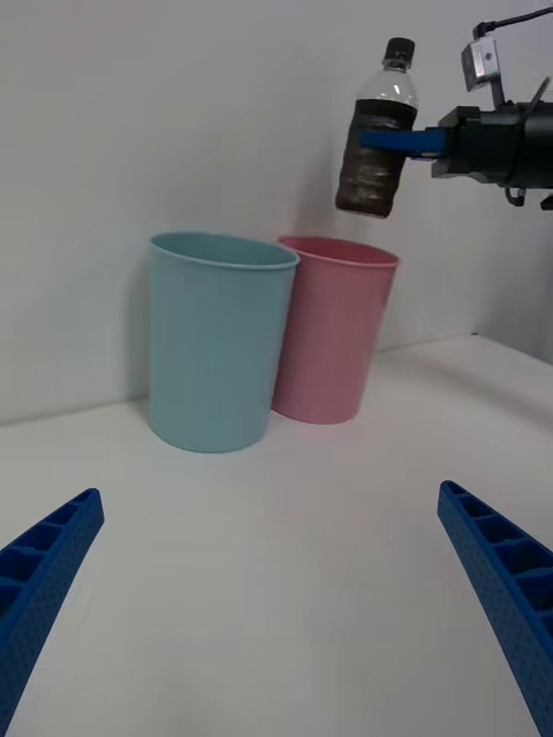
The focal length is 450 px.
Q: Can you see a light blue bin? True or false?
A: true
Q: does the spot at pixel (x=486, y=126) sit further than 30 inches away from the lens
True or false?
A: false
Q: Give the pixel coordinates of a bottle.
A: (x=372, y=180)
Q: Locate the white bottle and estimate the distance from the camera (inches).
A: not in view
Q: Let me check the distance from the spot at pixel (x=126, y=627) to the spot at pixel (x=507, y=468). (in inches)
A: roughly 17.5 inches
Q: Find the pink bin. Give the pixel, then the depth in inches.
A: (x=333, y=329), 20.7 inches
